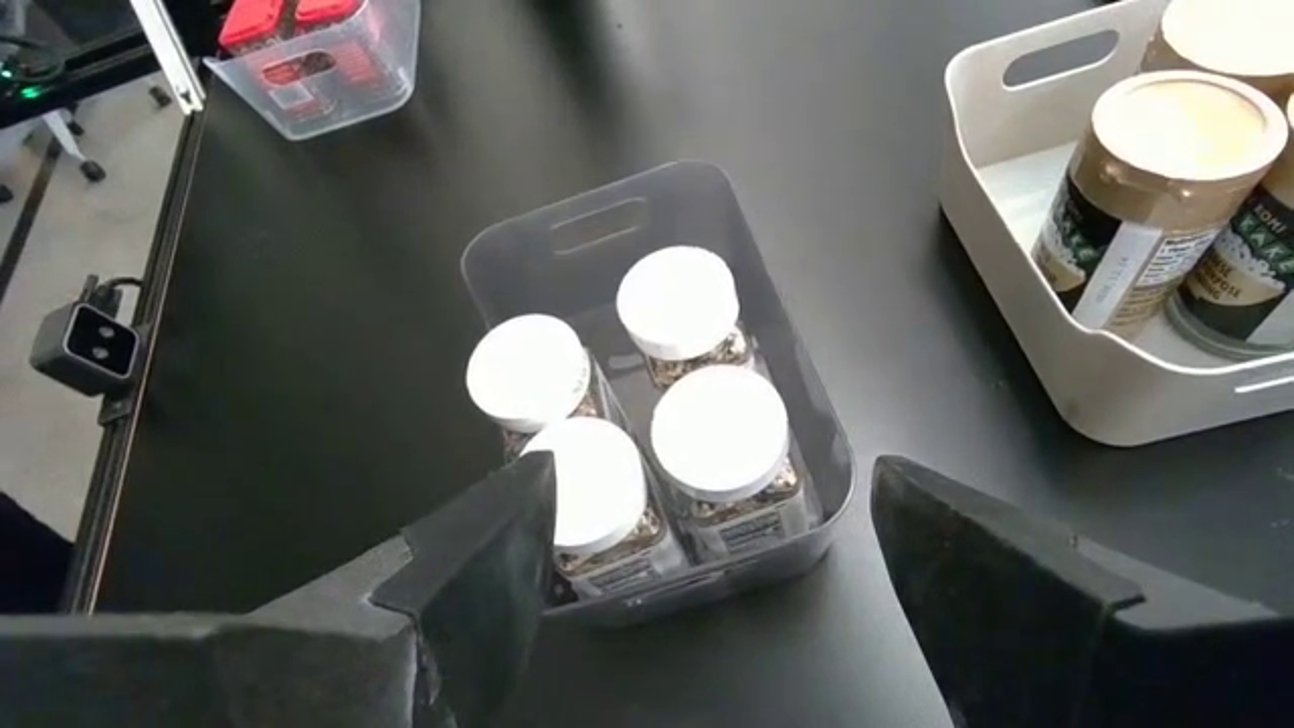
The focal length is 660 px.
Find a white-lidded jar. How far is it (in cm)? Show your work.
Location: (676, 296)
Edge pixels: (626, 328), (737, 299)
Apparent size = sqrt((737 - 626)^2 + (328 - 299)^2) = 115 px
Physical size: about 4.2 cm
Depth = focal length * physical size / apparent size = 660 * 4.2 / 115 = 24.1 cm
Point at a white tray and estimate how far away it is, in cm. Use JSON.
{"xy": [1139, 393], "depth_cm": 25.0}
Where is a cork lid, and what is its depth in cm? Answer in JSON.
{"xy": [1187, 124], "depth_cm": 23.6}
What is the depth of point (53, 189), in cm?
256.7
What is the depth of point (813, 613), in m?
0.283
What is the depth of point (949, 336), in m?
0.335
